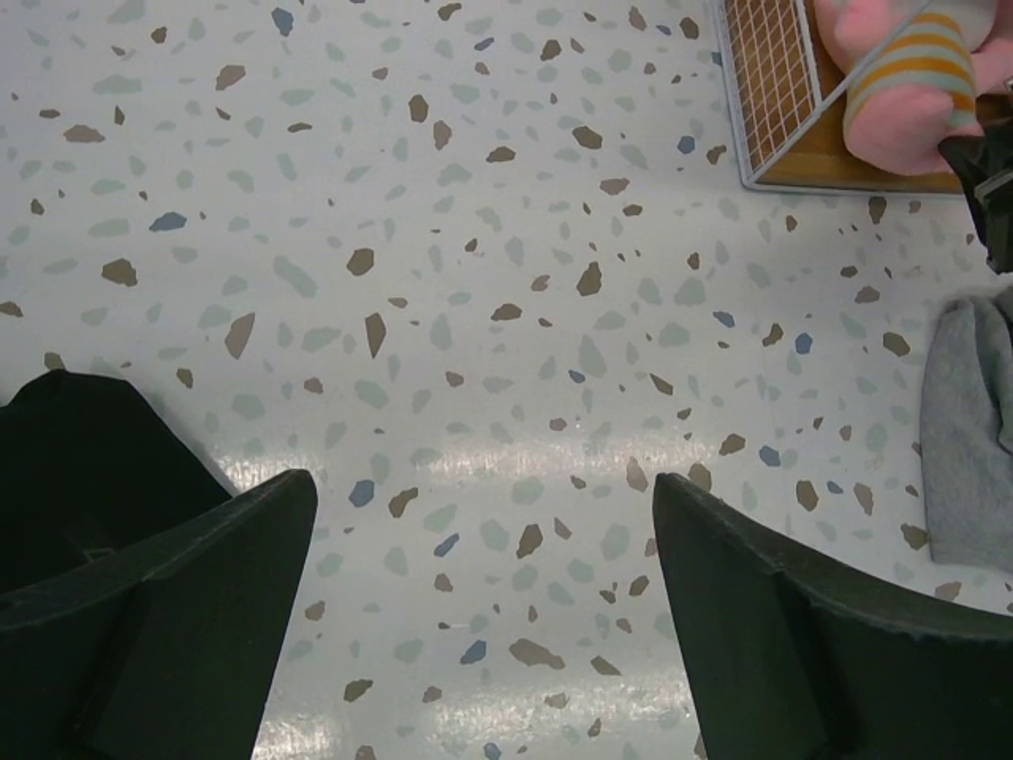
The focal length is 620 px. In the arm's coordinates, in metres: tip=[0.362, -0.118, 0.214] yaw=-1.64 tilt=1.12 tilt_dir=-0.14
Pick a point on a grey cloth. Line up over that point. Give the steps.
Grey cloth: at (969, 371)
Where the gripper would land: (440, 524)
Gap right in the image ~ 0.343 m
Gap up in the image ~ 0.101 m
Image right, in the arm's axes = (cos(yaw), sin(yaw)) = (cos(-1.64), sin(-1.64)) = (-0.069, -0.998)
Image up, in the arm's axes = (-sin(yaw), cos(yaw)) = (0.998, -0.069)
Move = gap right * image right + gap up * image up = 0.343 * (-0.069, -0.998) + 0.101 * (0.998, -0.069) = (0.077, -0.349) m
Goal = tip + move = (0.362, -0.118) + (0.077, -0.349) = (0.439, -0.467) m
Distance to move = sqrt(0.077**2 + (-0.349)**2) = 0.357 m
Already lined up (within 0.02 m)? 0.357 >= 0.02, so no
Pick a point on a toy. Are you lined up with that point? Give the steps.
Toy: at (912, 98)
Where the gripper would land: (440, 524)
Gap right in the image ~ 0.259 m
Gap up in the image ~ 0.239 m
Image right, in the arm's axes = (cos(yaw), sin(yaw)) = (cos(-1.64), sin(-1.64)) = (-0.069, -0.998)
Image up, in the arm's axes = (-sin(yaw), cos(yaw)) = (0.998, -0.069)
Move = gap right * image right + gap up * image up = 0.259 * (-0.069, -0.998) + 0.239 * (0.998, -0.069) = (0.221, -0.275) m
Goal = tip + move = (0.362, -0.118) + (0.221, -0.275) = (0.583, -0.393) m
Distance to move = sqrt(0.221**2 + (-0.275)**2) = 0.353 m
Lined up (within 0.02 m)? 0.353 >= 0.02, so no
